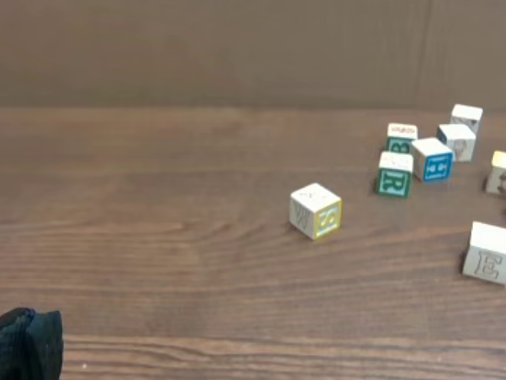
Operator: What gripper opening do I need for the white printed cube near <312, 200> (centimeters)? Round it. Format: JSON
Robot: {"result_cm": 4}
